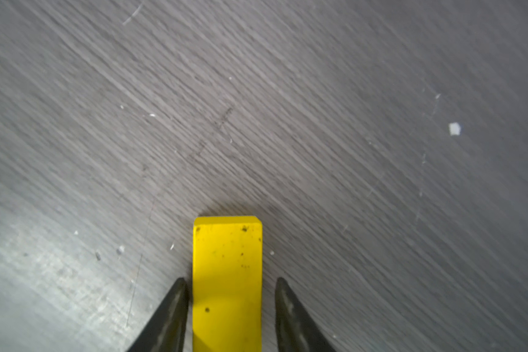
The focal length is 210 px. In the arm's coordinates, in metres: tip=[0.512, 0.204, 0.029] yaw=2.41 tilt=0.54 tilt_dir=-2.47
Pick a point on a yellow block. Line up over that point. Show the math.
Yellow block: at (227, 238)
Going straight down, the gripper lands at: (237, 287)
Gap right in the picture ≈ -0.006 m
Gap up in the picture ≈ 0.025 m
Picture right, in the arm's axes = (cos(yaw), sin(yaw)) = (cos(2.41), sin(2.41)) = (-0.744, 0.668)
Picture up, in the arm's axes = (-sin(yaw), cos(yaw)) = (-0.668, -0.744)
Move = gap right × picture right + gap up × picture up = -0.006 × (-0.744, 0.668) + 0.025 × (-0.668, -0.744) = (-0.012, -0.023) m
New position = tip + move = (0.512, 0.204) + (-0.012, -0.023) = (0.500, 0.181) m
Distance to move = √((-0.012)² + (-0.023)²) = 0.026 m
Lined up before moving (within 0.02 m)? 0.026 ≥ 0.02, so no
